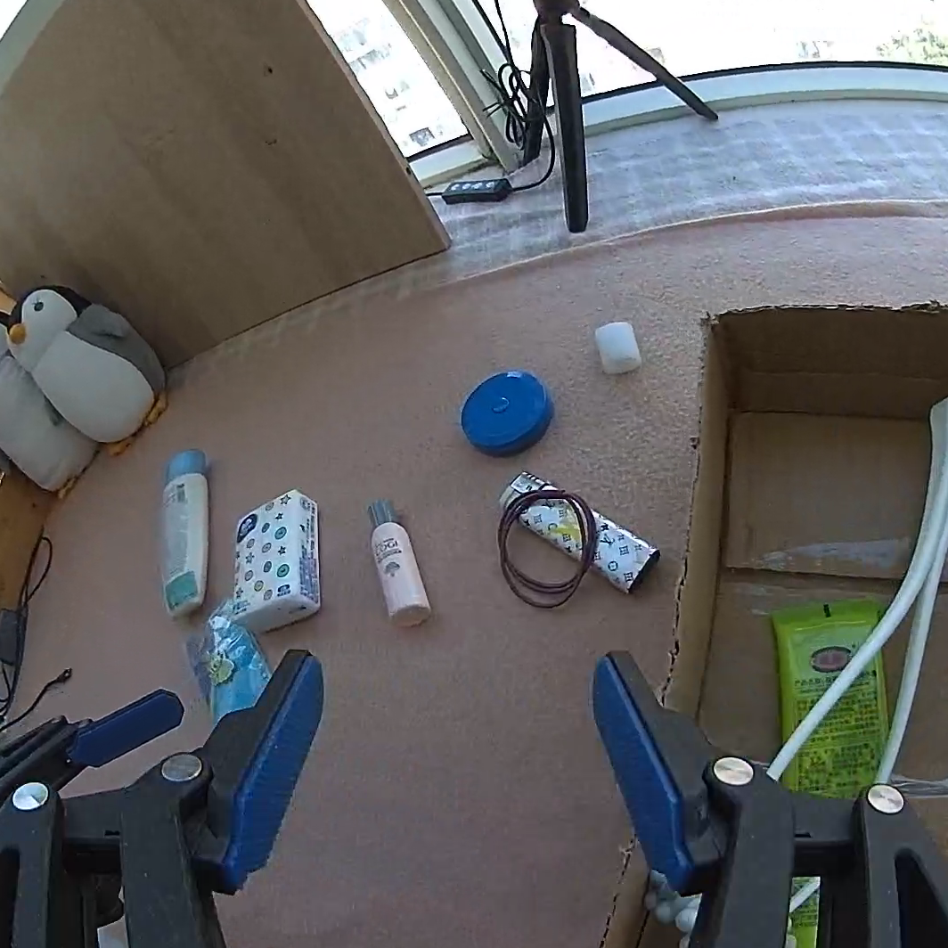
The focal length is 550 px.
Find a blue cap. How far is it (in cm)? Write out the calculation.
Pixel: (509, 409)
Endpoints: (468, 439), (545, 387)
Apparent size = sqrt((545 - 468)^2 + (439 - 387)^2) = 93 px
Real size ≈ 5.0 cm
Depth = focal length * real size / apparent size = 550 * 5.0 / 93 = 29.6 cm
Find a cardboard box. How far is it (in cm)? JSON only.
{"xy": [811, 473], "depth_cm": 20.3}
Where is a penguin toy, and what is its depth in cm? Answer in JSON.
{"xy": [98, 372], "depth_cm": 48.1}
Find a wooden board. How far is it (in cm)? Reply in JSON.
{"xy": [177, 151], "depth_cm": 35.6}
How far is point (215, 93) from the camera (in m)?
0.31
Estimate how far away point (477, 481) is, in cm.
29.5
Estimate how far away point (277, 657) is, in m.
0.31
